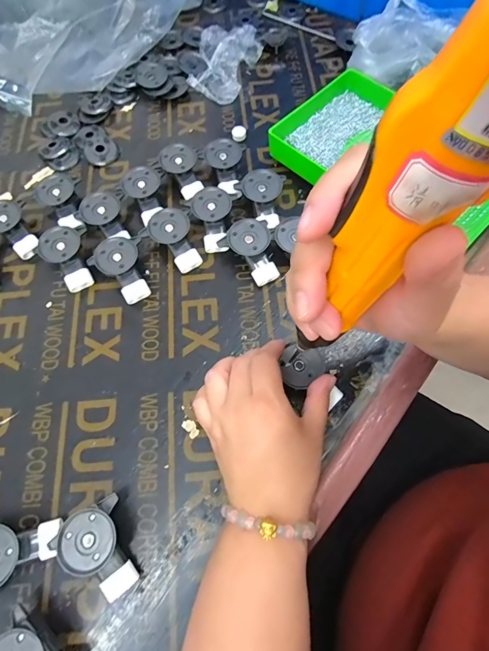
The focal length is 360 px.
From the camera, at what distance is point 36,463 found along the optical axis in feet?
1.03

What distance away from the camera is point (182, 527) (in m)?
0.29

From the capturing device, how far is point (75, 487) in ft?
1.01

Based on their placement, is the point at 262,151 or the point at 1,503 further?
the point at 262,151

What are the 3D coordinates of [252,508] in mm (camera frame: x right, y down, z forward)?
(6, 125, 246)

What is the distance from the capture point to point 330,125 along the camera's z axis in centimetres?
43.3

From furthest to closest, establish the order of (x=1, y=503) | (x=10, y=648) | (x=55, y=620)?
1. (x=1, y=503)
2. (x=55, y=620)
3. (x=10, y=648)

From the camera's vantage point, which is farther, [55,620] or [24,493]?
[24,493]

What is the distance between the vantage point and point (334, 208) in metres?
0.15

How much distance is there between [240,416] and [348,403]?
11.5 centimetres

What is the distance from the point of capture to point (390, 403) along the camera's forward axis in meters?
0.32

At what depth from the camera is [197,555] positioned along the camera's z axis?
283mm

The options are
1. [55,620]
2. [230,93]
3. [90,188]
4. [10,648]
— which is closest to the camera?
[10,648]

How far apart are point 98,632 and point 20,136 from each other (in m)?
0.55

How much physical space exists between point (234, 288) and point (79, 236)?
17.2 cm

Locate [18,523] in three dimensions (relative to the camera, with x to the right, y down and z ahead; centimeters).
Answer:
(-18.7, 16.4, 29.7)

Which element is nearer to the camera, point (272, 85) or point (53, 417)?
point (53, 417)

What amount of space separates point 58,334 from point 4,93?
0.28m

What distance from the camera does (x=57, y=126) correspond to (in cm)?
46.7

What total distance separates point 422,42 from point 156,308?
1.567 ft

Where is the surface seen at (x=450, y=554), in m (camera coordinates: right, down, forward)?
(0.149, 0.165, 0.259)

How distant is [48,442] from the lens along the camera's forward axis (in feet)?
1.06

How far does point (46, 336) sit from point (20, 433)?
9.4cm
